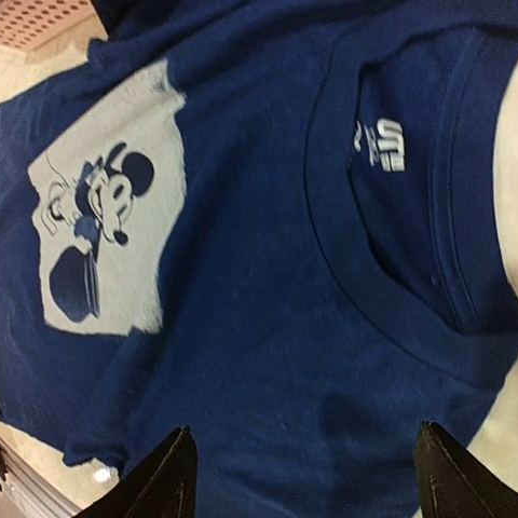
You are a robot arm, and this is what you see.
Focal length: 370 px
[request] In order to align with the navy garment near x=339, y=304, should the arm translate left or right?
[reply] right
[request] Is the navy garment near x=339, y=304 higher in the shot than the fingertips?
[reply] yes
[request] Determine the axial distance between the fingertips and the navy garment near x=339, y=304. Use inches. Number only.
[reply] 2.8
